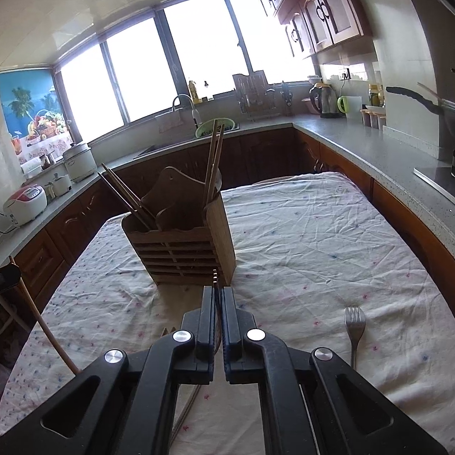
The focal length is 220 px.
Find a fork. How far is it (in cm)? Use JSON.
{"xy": [354, 315], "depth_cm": 22.5}
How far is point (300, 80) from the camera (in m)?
1.550
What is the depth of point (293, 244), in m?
0.379
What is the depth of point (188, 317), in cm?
9.5
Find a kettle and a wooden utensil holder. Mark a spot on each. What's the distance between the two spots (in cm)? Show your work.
Kettle: pixel (322, 95), depth ≈ 111.2 cm
Wooden utensil holder: pixel (175, 257), depth ≈ 32.9 cm
Difference in the image plane ≈ 122.8 cm
Depth difference = 111.2 - 32.9 = 78.3 cm
Total distance = sqrt(difference in the image plane^2 + depth difference^2) = sqrt(122.8^2 + 78.3^2) = 145.6 cm
